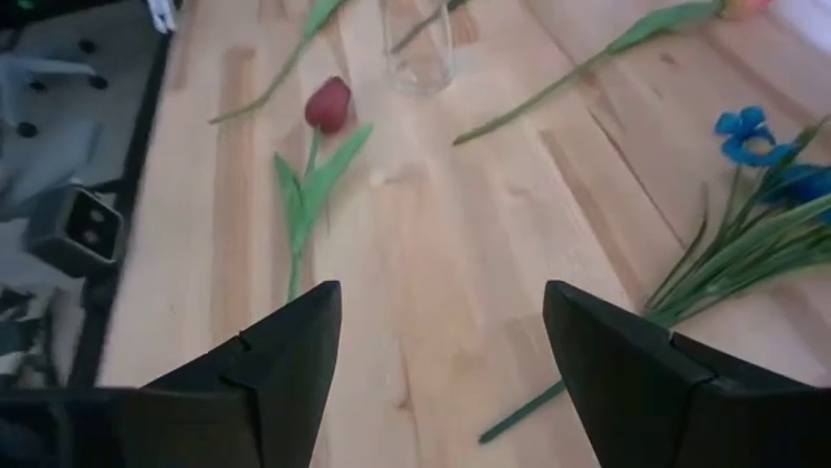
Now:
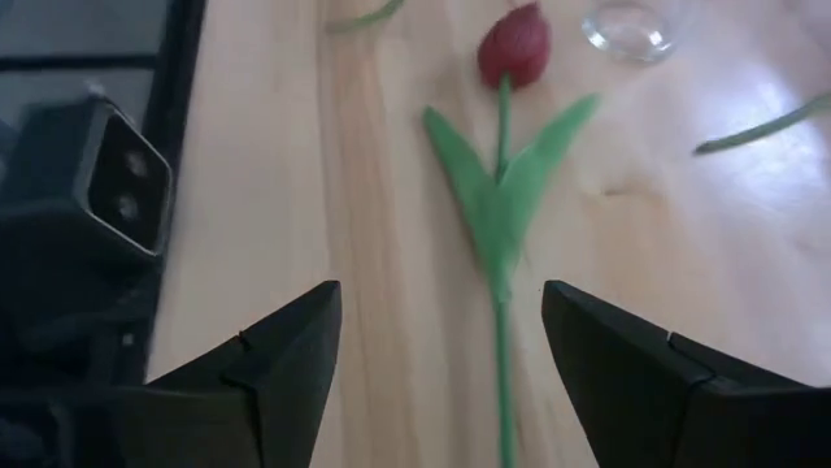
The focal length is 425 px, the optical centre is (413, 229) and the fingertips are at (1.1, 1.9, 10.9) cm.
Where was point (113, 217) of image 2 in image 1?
[84, 242]
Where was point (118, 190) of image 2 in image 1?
[85, 228]
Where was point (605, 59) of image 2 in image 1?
[404, 96]
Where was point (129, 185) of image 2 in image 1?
[92, 226]
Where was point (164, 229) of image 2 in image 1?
[118, 250]
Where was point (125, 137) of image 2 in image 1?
[87, 201]
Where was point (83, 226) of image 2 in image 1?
[66, 246]
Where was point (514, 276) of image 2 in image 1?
[309, 241]
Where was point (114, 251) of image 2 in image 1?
[84, 260]
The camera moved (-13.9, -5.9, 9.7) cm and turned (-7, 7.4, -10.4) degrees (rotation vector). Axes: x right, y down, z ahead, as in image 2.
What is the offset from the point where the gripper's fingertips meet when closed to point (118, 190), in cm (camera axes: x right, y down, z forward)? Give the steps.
Match in image 1: (85, 228)
Lens distortion: small
Corrected for the turn = (85, 228) rotated by (7, -7.4, 10.4) degrees = (-8, 99)
Shift in x = -8 − 118 = -126 px
Pixels from centre = -8 − 413 = -421 px
Depth = (focal length × move right − pixels from centre × move ahead) ÷ shift = (425 × (-13.9) − (-421) × 9.7) ÷ (-126) = (-5907.5 − (-4083.7)) ÷ (-126) = -1823.8 ÷ (-126) = 14.5 cm
Right of the camera ≈ -10.2 cm
Down from the camera ≈ -1.4 cm
Offset = (right, down, depth) − fingertips = (-10.2, -1.4, 14.5) − (1.1, 1.9, 10.9) = (-11.3, -3.3, 3.6) cm
Is that point where the fingertips would close? no
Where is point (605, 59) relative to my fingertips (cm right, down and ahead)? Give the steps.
Match in image 1: (404, 96)
Lens distortion: small
Corrected for the turn = (404, 96) rotated by (7, -7.4, 10.4) degrees = (378, 31)
Shift in x = 378 − 605 = -227 px
Pixels from centre = 378 − 413 = -35 px
Depth = (focal length × move right − pixels from centre × move ahead) ÷ shift = (425 × (-13.9) − (-35) × 9.7) ÷ (-227) = (-5907.5 − (-339.5)) ÷ (-227) = -5568 ÷ (-227) = 24.5 cm
Right of the camera ≈ 11.2 cm
Down from the camera ≈ -9.9 cm
Offset = (right, down, depth) − fingertips = (11.2, -9.9, 24.5) − (1.1, 1.9, 10.9) = (10.1, -11.8, 13.6) cm
Is that point where the fingertips would close? no
